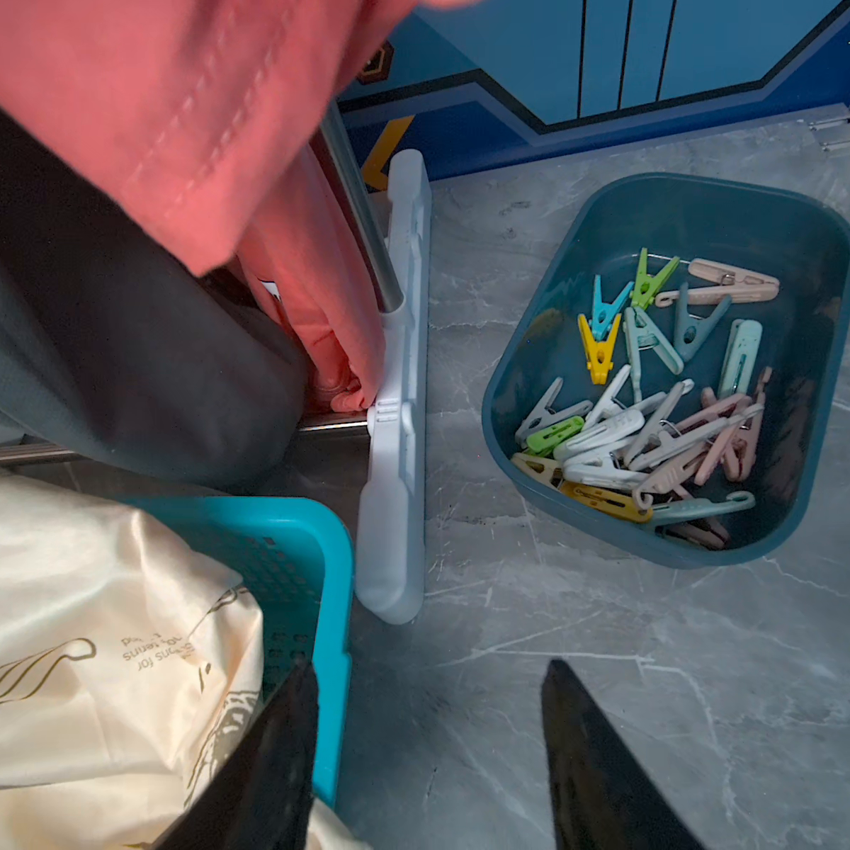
Query: Which edge of the image, right or left, is the white clothespin at pixel (540, 417) closer to than the gripper is? Answer in JSON.
Result: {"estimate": "right"}
Query: If this photo were printed on thin paper and viewed from the front, which side would the teal basket at pixel (280, 541) be on, left or right? Answer in JSON.
Result: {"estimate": "left"}
